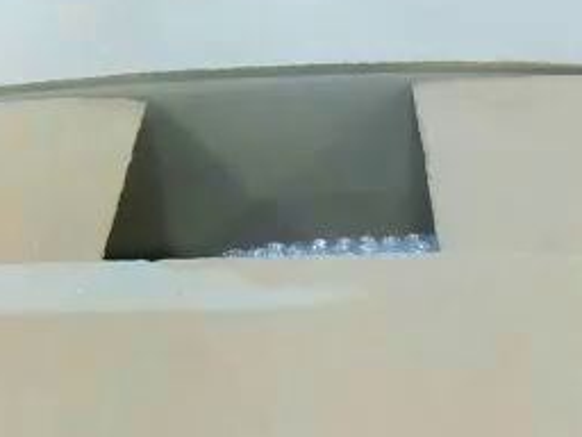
**Looking at this photo, what's the depth of point (337, 64)?**
33.0 centimetres

**how far away is point (205, 160) from the camera in this shot**
35.6 centimetres

**Please estimate how far point (153, 422) lies from point (292, 226).**
21.2 centimetres

**Where along the depth axis is point (153, 422), counting from the camera?**
17.4 centimetres

